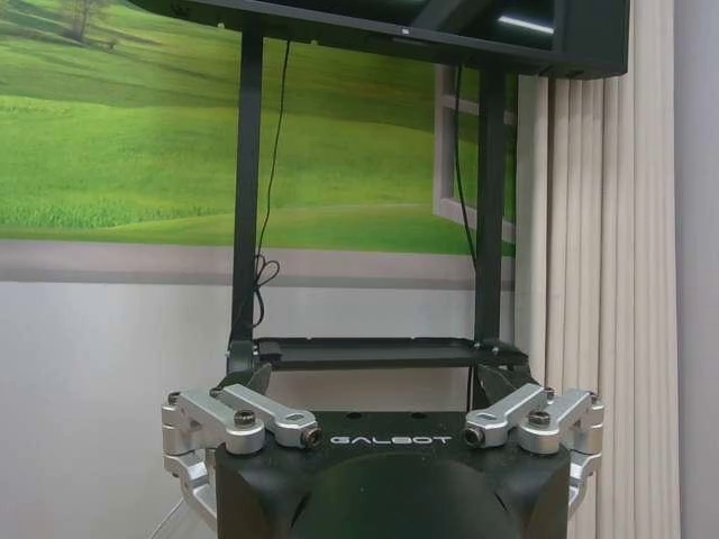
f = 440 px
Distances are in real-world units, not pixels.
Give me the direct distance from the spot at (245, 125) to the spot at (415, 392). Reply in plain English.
69 centimeters or so.

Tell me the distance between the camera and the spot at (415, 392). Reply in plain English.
I'd say 104 centimeters.

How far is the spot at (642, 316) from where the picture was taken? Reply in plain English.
99 centimeters, roughly.

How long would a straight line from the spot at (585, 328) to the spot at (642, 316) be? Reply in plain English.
The distance is about 15 centimeters.

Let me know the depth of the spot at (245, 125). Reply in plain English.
Depth: 82 centimeters.

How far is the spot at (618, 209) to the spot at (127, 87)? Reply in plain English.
Looks like 109 centimeters.

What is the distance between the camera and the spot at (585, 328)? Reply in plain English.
96 centimeters from the camera.

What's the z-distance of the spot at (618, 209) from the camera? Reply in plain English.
Around 98 centimeters.

